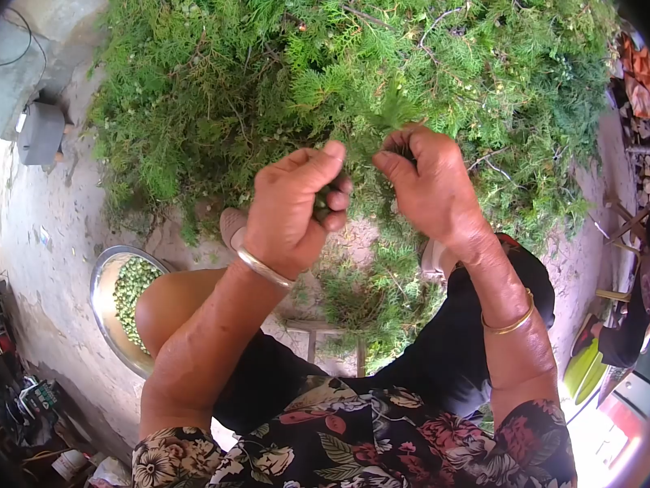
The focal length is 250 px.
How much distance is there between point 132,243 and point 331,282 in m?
0.683

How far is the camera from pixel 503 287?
0.170 metres

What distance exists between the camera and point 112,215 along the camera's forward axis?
651 millimetres

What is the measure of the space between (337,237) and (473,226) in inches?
19.63

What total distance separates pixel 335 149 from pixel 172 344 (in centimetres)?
23.1

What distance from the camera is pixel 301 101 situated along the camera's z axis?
0.397 m

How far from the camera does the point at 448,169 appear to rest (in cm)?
15.7

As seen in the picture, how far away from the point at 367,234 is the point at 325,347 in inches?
13.81

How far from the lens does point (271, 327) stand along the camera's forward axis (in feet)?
2.308

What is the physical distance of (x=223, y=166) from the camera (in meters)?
0.607

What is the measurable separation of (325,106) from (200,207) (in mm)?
444

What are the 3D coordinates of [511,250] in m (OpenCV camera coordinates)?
(0.266, 0.011, 0.284)

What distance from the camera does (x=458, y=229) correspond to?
0.165m

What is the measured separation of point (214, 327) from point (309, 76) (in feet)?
1.297

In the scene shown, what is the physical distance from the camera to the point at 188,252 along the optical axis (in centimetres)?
66.1

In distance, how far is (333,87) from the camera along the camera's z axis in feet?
1.251

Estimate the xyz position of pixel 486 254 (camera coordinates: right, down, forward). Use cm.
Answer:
(12.8, 1.0, 16.8)

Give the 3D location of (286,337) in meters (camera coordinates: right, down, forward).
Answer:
(-0.112, 0.275, 0.697)
